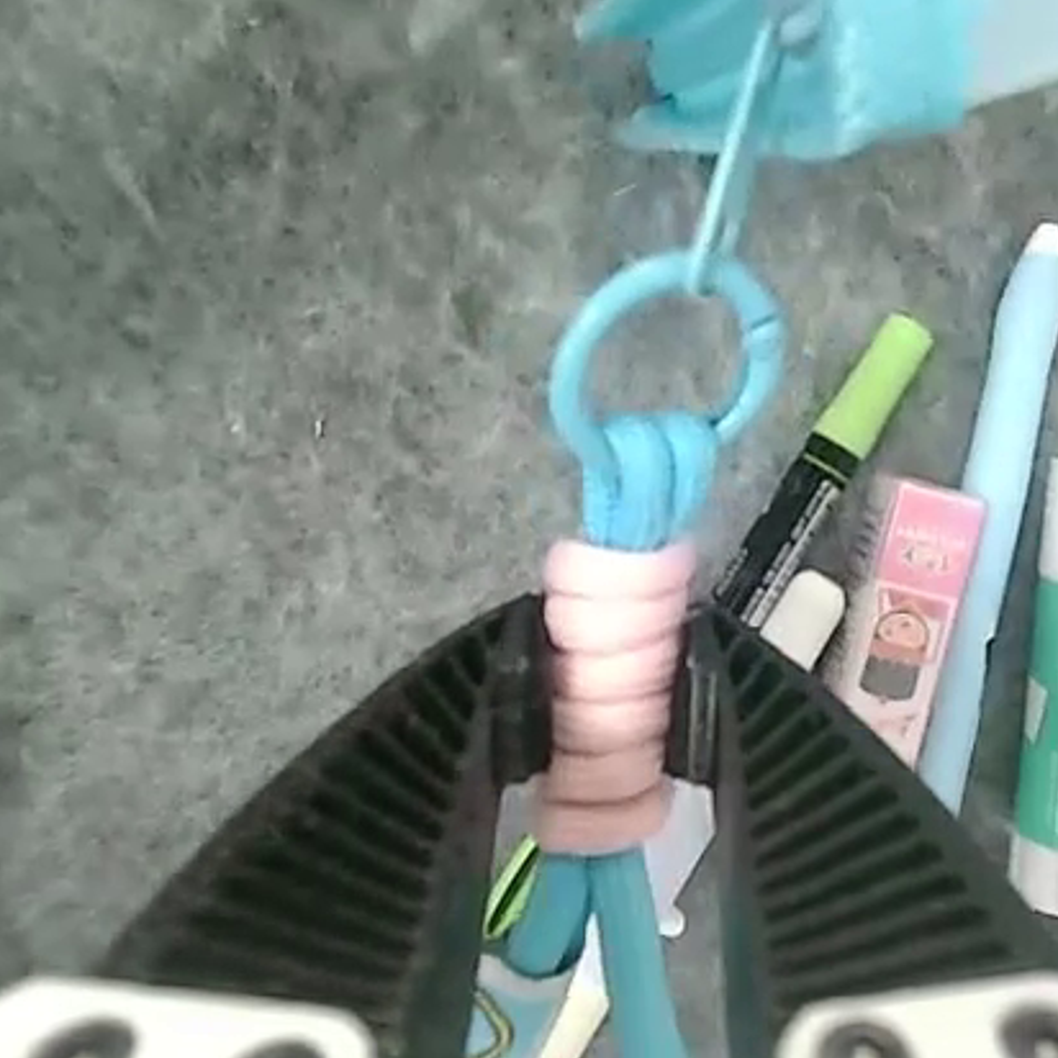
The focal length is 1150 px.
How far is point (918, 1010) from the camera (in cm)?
7.7
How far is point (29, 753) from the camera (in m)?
0.190
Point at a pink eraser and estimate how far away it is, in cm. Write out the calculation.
Pixel: (918, 537)
Edges: (850, 605), (952, 633)
Size in the image = √((952 - 850)² + (633 - 605)²) = 106 px
Physical size ≈ 1.8 cm
Depth = focal length × physical size / size in the image = 1150 × 1.8 / 106 = 19.5 cm
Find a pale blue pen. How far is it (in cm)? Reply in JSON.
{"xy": [1033, 301], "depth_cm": 20.5}
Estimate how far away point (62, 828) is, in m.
0.191
